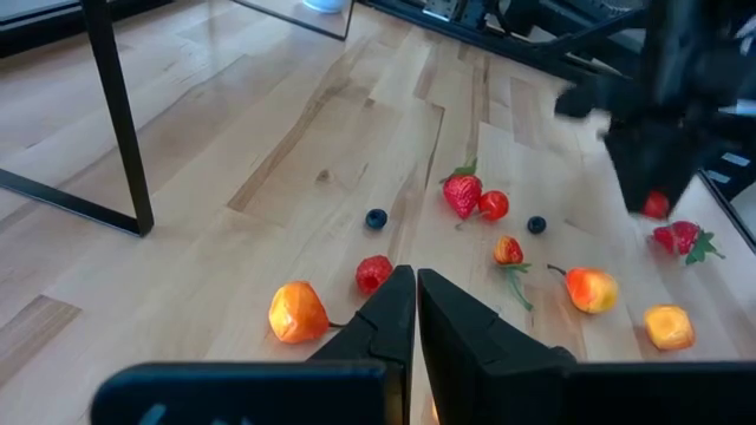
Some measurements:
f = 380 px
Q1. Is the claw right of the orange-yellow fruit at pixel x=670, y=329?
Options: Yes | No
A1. No

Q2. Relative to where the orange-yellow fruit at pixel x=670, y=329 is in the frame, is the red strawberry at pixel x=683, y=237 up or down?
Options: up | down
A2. up

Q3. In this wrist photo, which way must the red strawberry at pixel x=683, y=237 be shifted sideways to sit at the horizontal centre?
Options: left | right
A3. left

